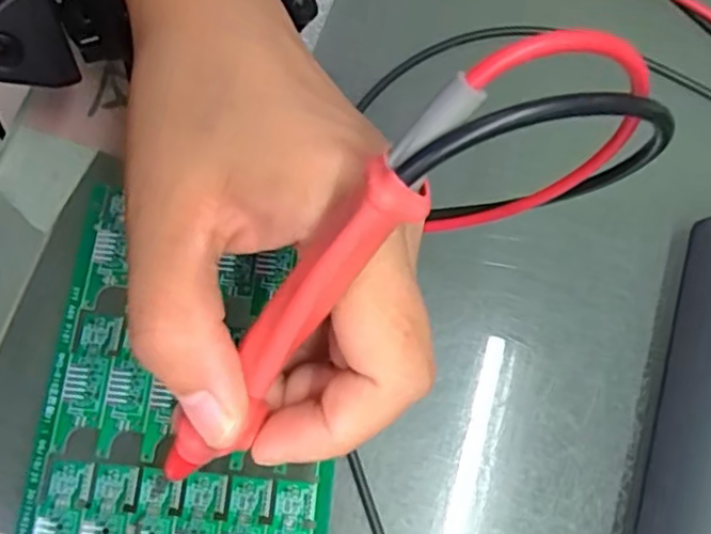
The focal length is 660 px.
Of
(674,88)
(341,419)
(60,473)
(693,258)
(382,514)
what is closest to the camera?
(341,419)

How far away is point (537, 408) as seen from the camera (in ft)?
0.748

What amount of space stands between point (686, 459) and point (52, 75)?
240 millimetres

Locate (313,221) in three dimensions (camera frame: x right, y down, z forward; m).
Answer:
(-0.009, -0.009, 0.138)

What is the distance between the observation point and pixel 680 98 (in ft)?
0.886

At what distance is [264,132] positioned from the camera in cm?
14.6

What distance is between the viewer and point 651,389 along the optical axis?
23.1 cm

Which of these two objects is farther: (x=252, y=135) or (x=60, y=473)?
(x=60, y=473)

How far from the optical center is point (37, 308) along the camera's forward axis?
0.235 m

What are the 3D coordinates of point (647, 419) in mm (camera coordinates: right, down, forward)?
(101, 53, 229)

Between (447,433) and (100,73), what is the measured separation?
0.192 m

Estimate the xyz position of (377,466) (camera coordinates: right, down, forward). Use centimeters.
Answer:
(0.7, 6.7, 22.2)

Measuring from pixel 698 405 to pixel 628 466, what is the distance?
0.031 m

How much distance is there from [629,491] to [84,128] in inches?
9.38

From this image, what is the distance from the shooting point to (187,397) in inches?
5.72

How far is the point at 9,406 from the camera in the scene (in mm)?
226

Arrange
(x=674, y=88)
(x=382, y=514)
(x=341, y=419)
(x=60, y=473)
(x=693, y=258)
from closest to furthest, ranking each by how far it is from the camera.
1. (x=341, y=419)
2. (x=60, y=473)
3. (x=382, y=514)
4. (x=693, y=258)
5. (x=674, y=88)

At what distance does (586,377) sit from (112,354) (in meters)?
0.159

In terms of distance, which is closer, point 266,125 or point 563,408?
point 266,125

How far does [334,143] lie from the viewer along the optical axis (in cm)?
14.4

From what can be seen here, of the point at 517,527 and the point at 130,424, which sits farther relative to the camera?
the point at 517,527

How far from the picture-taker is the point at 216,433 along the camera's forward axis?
0.481ft

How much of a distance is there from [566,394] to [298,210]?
0.447ft
